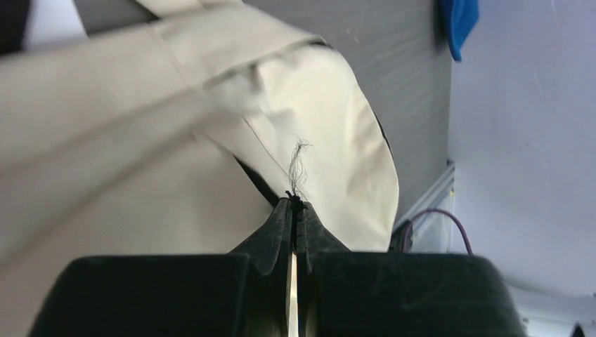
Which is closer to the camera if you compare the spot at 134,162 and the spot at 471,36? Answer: The spot at 134,162.
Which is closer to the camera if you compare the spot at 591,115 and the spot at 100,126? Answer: The spot at 100,126.
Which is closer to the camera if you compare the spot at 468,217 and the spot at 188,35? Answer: The spot at 188,35.
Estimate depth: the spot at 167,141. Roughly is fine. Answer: 18 cm.
